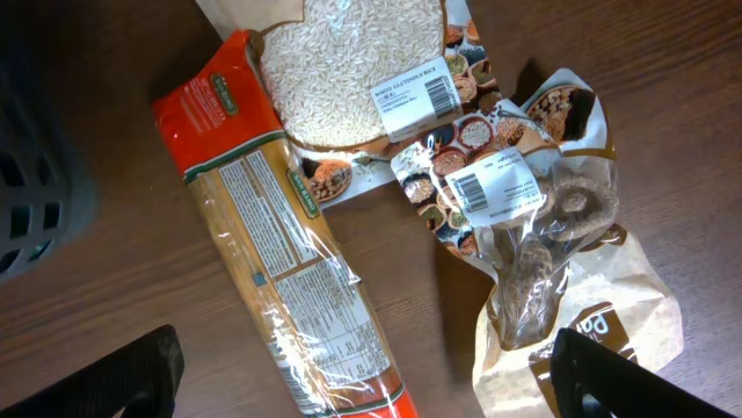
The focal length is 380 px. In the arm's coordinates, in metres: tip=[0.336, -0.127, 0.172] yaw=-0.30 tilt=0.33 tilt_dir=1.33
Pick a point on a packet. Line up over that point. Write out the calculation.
Packet: pixel (299, 286)
Where the gripper would land: (373, 230)
Offset right in the picture ≈ -0.046 m
Offset up in the picture ≈ -0.029 m
Picture right, in the arm's axes = (cos(yaw), sin(yaw)) = (cos(-0.30), sin(-0.30)) = (0.955, -0.296)
Picture up, in the arm's axes = (-sin(yaw), cos(yaw)) = (0.296, 0.955)
Move = offset right × picture right + offset up × picture up = -0.046 × (0.955, -0.296) + (-0.029) × (0.296, 0.955) = (-0.053, -0.014) m
New position = tip + move = (0.336, -0.127) + (-0.053, -0.014) = (0.283, -0.141) m
Distance to move = √((-0.053)² + (-0.014)²) = 0.055 m
Lined up before moving (within 0.02 m)? 0.055 ≥ 0.02, so no
